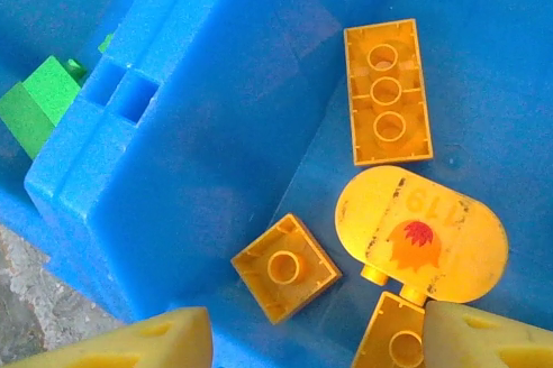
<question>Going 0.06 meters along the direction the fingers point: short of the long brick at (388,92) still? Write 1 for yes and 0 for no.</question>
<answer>1</answer>
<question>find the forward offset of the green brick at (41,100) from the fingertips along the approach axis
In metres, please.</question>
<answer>Something like 0.115 meters.</answer>
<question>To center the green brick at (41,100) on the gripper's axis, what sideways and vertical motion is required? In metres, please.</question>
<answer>The move is 0.120 meters left and 0.014 meters up.</answer>
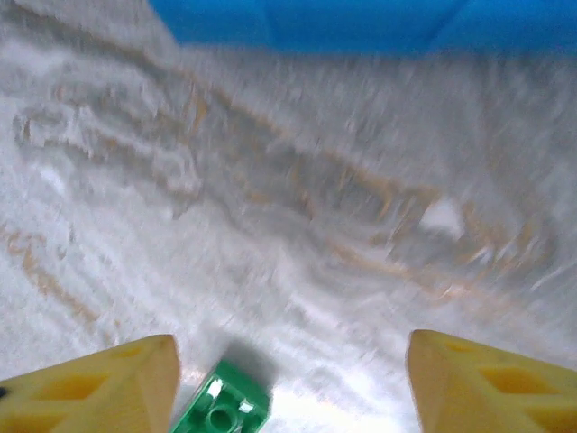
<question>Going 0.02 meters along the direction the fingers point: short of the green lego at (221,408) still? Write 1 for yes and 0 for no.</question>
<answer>1</answer>
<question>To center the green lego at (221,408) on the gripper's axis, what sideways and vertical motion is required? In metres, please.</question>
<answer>The move is 0.031 meters left and 0.071 meters down.</answer>
